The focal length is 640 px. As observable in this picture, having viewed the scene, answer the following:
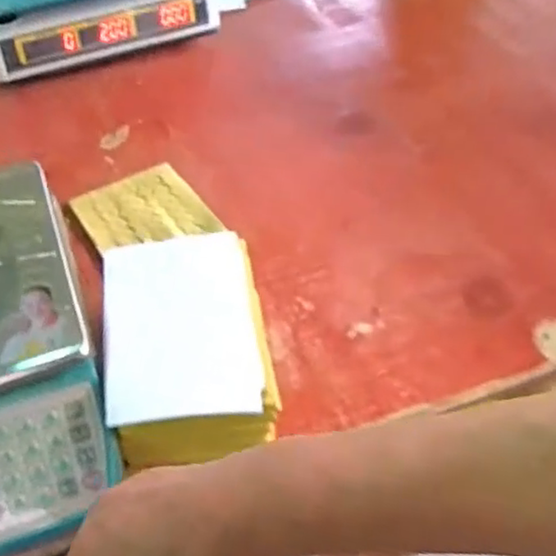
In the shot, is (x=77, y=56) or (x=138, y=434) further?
(x=77, y=56)

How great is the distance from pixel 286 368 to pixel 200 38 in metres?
0.520

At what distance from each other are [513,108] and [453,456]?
0.633 m

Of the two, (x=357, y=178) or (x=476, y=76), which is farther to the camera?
(x=476, y=76)

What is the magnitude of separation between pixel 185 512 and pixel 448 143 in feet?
1.910

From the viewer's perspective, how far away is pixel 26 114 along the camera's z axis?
30.65 inches

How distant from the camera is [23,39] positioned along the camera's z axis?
30.30 inches

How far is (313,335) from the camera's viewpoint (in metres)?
0.594

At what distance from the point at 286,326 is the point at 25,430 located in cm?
24.7

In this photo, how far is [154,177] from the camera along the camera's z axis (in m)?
0.713

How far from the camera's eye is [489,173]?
2.367 feet

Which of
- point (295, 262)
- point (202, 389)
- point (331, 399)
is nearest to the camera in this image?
point (202, 389)

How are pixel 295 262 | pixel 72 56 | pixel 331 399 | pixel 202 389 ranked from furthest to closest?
pixel 72 56
pixel 295 262
pixel 331 399
pixel 202 389

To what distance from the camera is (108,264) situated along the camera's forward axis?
52.6cm

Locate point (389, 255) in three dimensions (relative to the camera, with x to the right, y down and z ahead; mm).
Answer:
(108, -23, 648)

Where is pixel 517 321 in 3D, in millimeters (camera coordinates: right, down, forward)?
(213, 38, 608)

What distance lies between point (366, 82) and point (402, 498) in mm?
681

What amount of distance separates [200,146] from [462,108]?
317 mm

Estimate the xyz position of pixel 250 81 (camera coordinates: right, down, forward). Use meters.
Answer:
(-0.037, -0.257, 0.834)

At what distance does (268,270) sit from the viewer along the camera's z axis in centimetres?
63.8

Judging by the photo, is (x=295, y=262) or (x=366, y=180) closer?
(x=295, y=262)

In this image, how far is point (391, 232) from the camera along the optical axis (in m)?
0.668

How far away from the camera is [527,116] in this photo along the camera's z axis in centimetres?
77.9
